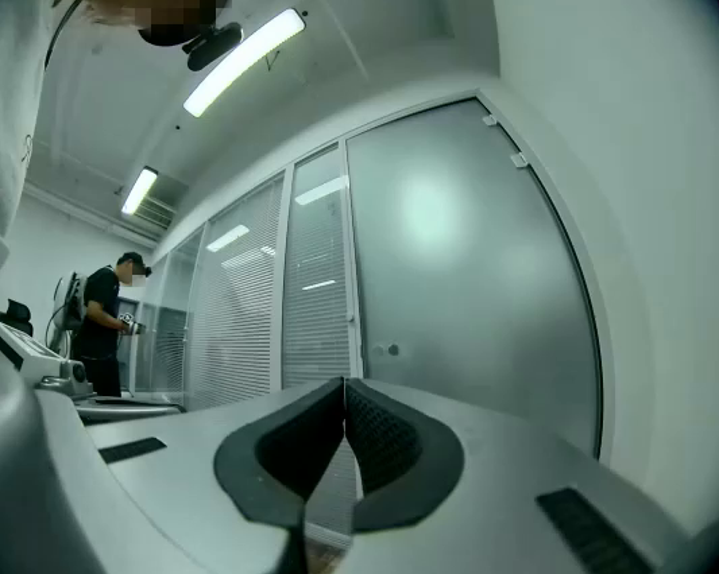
proximity winner the spot at pixel (368, 278) vs the spot at pixel (217, 259):
spot at pixel (368, 278)
nearer the camera, the small round fitting at (379, 349) or the spot at pixel (201, 140):
small round fitting at (379, 349)
point-to-point distance the small round fitting at (379, 349)–the spot at pixel (300, 295) (cm):
46.1
the spot at pixel (300, 295) depth value (cm):
95.7
the spot at pixel (368, 278) ↔ the spot at pixel (389, 260) distance (cm):
10.9
the spot at pixel (375, 209)/the spot at pixel (213, 243) farther from lens:
spot at pixel (213, 243)
the spot at pixel (389, 260) distance to camera (cm):
81.8
